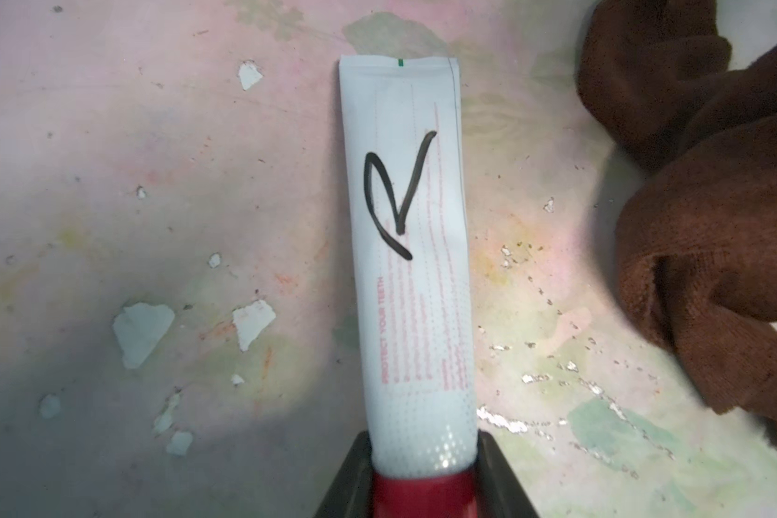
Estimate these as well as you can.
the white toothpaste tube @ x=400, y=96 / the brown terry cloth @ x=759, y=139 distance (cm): 12.6
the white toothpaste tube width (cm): 3.9
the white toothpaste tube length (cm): 14.3
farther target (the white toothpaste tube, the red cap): white toothpaste tube
